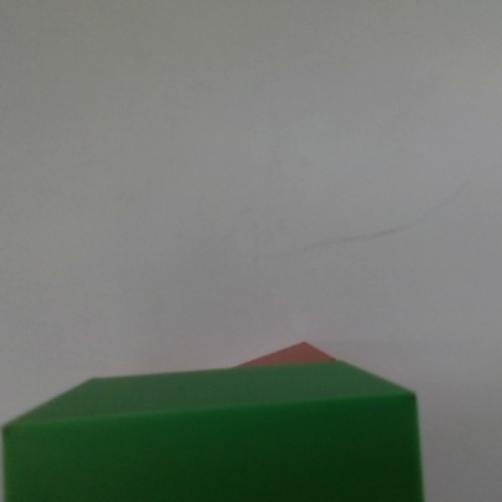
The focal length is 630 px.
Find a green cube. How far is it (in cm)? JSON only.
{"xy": [214, 439], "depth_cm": 9.3}
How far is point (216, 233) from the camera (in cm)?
17.5
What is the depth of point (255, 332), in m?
0.17
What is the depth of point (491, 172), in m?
0.17
